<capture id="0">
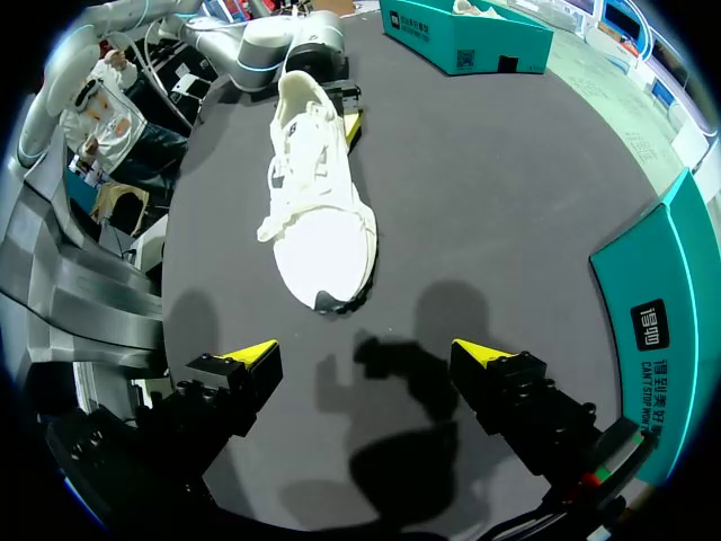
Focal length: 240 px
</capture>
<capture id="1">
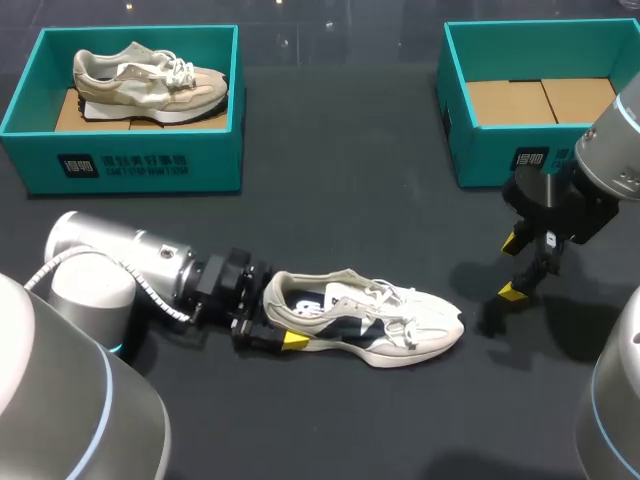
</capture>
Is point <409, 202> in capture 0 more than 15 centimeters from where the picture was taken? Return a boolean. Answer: true
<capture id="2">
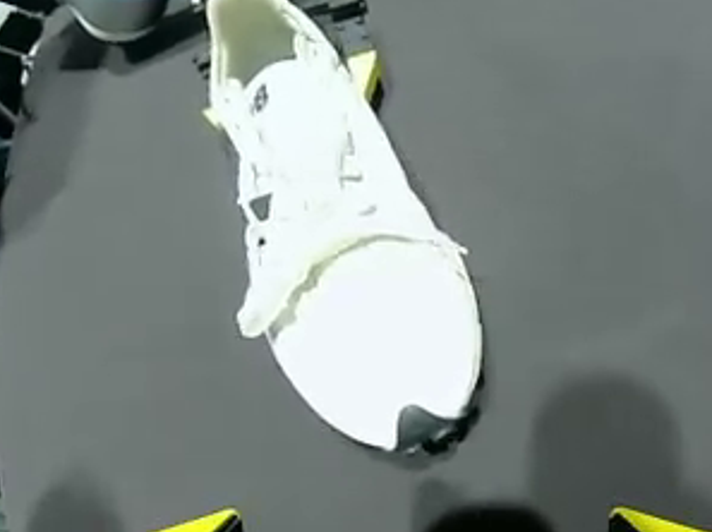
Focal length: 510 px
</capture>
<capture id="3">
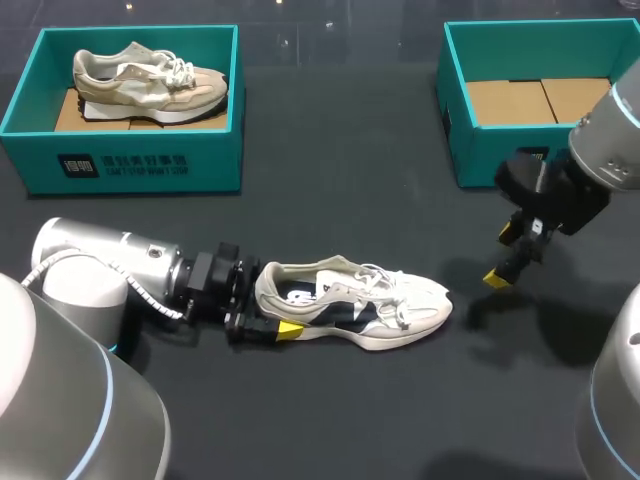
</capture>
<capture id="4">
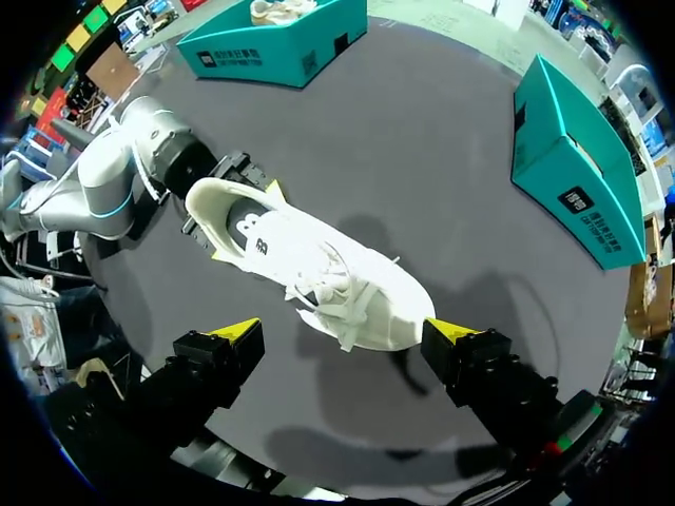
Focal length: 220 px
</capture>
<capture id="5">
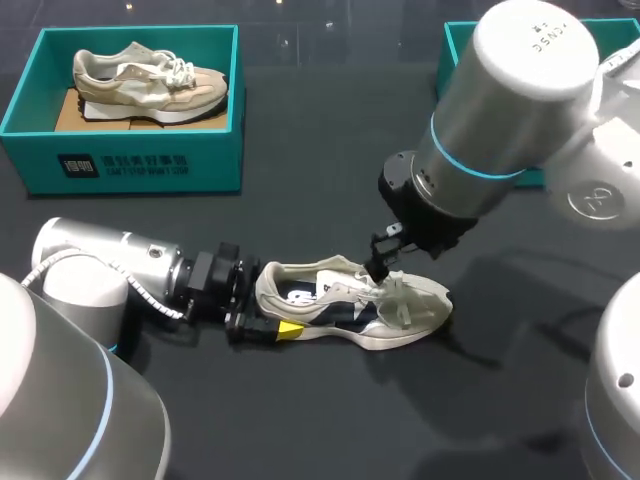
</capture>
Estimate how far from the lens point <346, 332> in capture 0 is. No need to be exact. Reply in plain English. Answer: Looks like 23 centimeters.
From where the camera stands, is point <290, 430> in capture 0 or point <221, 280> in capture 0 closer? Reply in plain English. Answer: The closer one is point <290, 430> in capture 0.
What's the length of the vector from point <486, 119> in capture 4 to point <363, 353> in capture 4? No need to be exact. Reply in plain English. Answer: About 44 centimeters, straight-line.
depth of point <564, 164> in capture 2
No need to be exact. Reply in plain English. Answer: The camera is 29 centimeters from point <564, 164> in capture 2.
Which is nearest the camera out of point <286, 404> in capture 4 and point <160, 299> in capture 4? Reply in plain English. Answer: point <286, 404> in capture 4
